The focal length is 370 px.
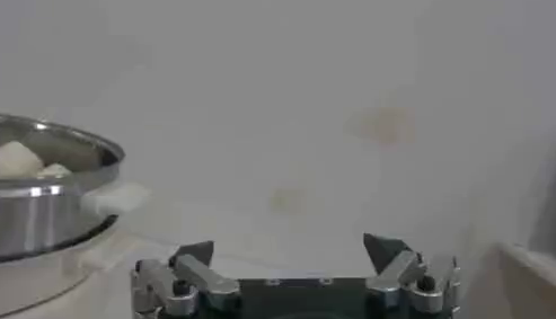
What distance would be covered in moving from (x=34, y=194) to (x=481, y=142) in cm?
72.9

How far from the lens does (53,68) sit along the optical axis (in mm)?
690

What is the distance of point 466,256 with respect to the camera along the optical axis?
759 mm

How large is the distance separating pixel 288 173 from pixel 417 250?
31.2cm

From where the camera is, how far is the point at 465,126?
0.709 metres

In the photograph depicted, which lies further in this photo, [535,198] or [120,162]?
[535,198]

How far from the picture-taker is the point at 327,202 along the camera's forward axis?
0.737m

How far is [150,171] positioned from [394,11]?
55.2cm

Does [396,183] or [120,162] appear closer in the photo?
[120,162]

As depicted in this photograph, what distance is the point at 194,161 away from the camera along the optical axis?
72.3 centimetres

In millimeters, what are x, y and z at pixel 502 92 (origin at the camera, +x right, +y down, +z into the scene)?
(426, -126, 697)

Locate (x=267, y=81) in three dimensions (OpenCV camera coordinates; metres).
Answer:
(-0.019, -0.147, 0.694)

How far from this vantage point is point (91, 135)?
0.515 m

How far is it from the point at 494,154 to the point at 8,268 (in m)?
0.780

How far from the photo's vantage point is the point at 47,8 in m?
0.672

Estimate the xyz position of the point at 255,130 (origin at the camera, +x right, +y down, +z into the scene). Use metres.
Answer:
(-0.044, -0.057, 0.711)

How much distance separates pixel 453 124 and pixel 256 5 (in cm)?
43.6

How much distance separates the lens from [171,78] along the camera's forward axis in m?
0.694

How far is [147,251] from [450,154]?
2.004 ft

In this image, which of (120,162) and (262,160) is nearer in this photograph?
(120,162)

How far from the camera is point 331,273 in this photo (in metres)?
0.765
